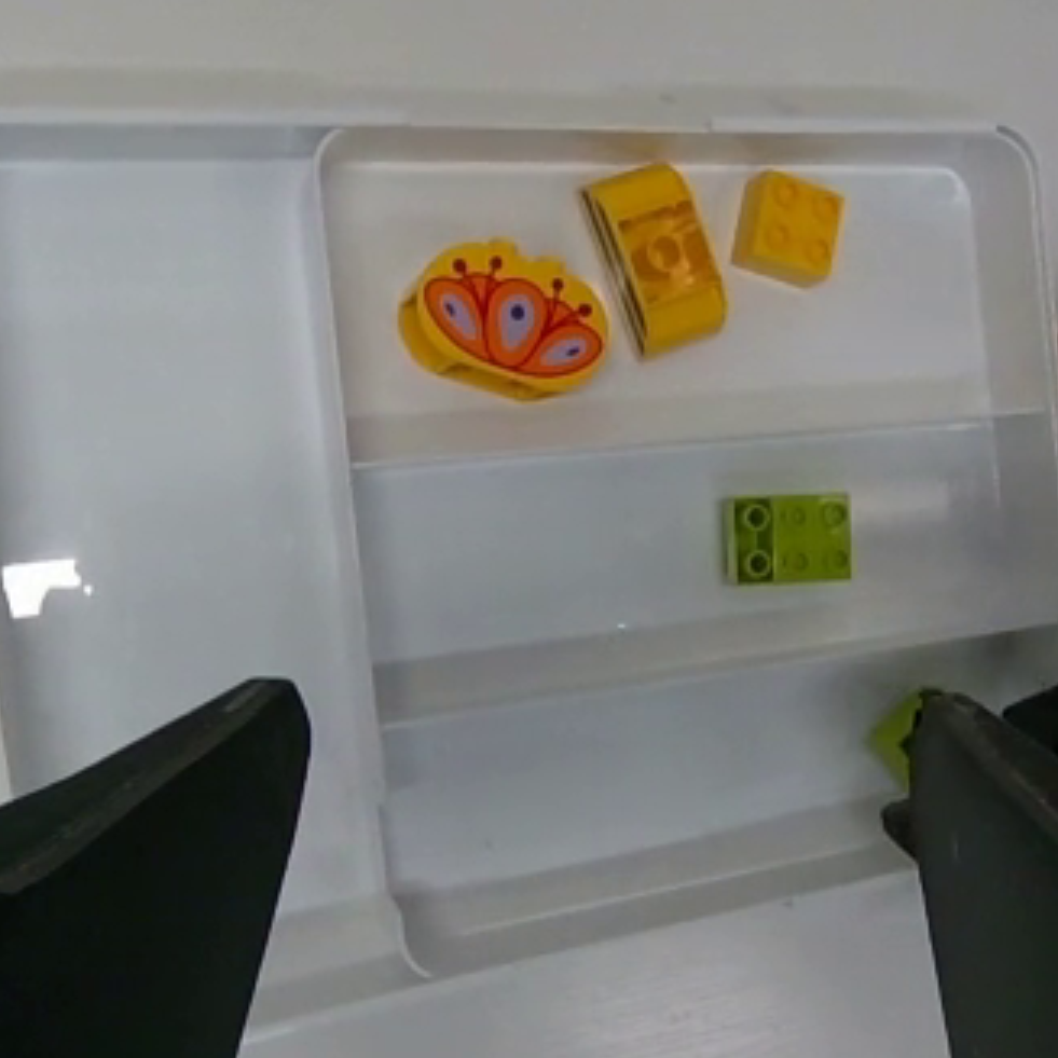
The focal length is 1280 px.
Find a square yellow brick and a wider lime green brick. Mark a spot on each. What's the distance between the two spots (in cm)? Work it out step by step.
Square yellow brick: pixel (787, 221), depth ≈ 44.8 cm
Wider lime green brick: pixel (794, 538), depth ≈ 45.1 cm
Offset in the image plane ≈ 11.2 cm
Depth offset = 45.1 − 44.8 = 0.3 cm
Total distance = √(offset in the image plane² + depth offset²) = √(11.2² + 0.3²) = 11.2 cm
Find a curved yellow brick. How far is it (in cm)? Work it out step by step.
Location: (655, 257)
Edges: (629, 173), (692, 342)
Span in the image = √((692 − 629)² + (342 − 173)²) = 180 px
Actual span ≈ 6.0 cm
Distance = focal length × actual span / span in the image = 1280 × 6.0 / 180 = 42.7 cm
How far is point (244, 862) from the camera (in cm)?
12.9
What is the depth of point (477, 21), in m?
0.427
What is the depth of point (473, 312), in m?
0.394
